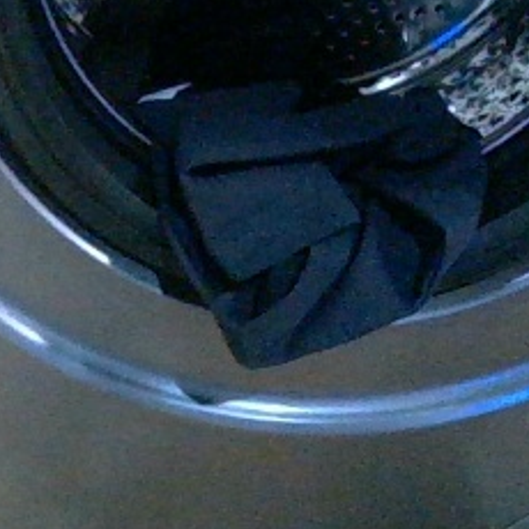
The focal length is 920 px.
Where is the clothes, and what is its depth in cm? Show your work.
Pixel: (313, 228)
Endpoints: (167, 235), (484, 192)
Apparent size = sqrt((484 - 167)^2 + (235 - 192)^2) = 320 px
True size ≈ 17.0 cm
Distance from the camera = focal length * true size / apparent size = 920 * 17.0 / 320 = 48.9 cm
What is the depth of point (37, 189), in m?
0.477
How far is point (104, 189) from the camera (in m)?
0.479
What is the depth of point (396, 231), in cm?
48.0
